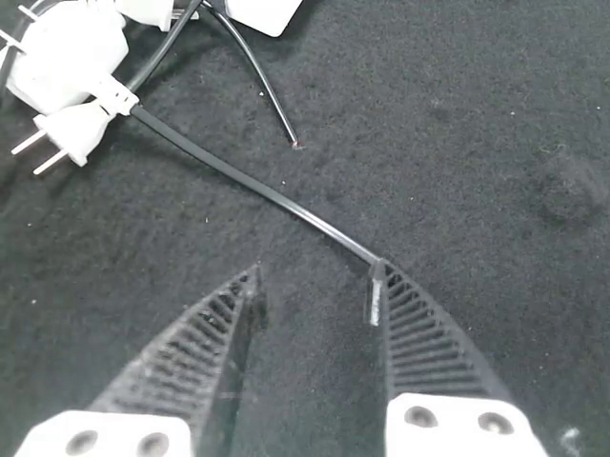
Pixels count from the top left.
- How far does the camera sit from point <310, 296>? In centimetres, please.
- Depth: 17.7 cm.
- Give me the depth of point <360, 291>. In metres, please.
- Around 0.180 m.
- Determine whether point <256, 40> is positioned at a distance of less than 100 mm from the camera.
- no
